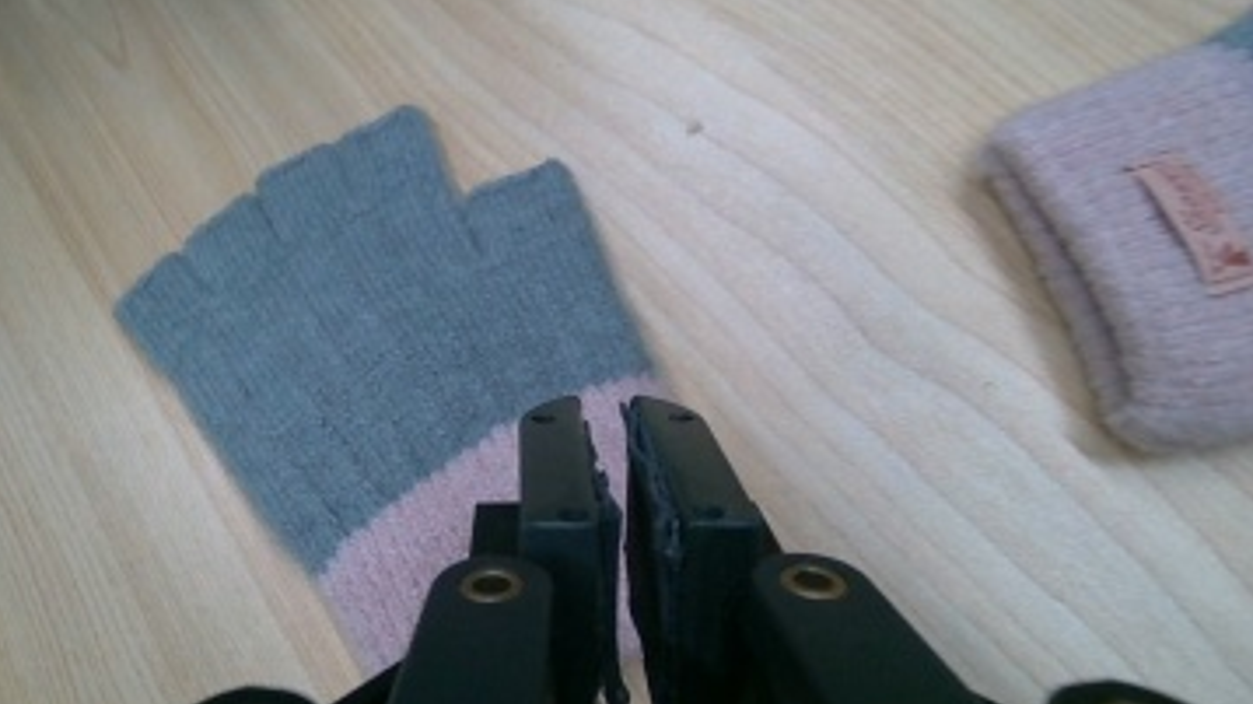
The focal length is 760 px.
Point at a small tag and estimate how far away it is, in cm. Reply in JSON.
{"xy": [1195, 208], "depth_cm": 14.7}
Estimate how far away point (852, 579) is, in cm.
6.9
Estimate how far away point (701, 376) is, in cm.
17.4
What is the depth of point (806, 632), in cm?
6.2
